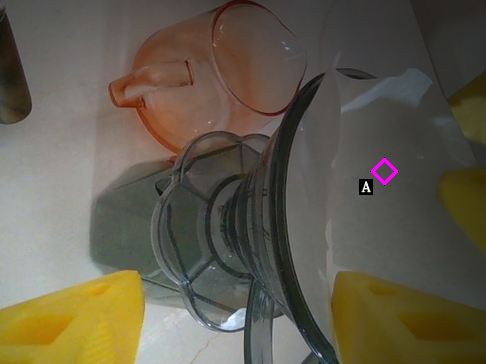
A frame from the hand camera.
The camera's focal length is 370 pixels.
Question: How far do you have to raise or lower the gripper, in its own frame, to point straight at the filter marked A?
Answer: 7 millimetres up

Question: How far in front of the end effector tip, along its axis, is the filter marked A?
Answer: 50 millimetres

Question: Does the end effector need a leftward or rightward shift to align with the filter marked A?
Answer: Right

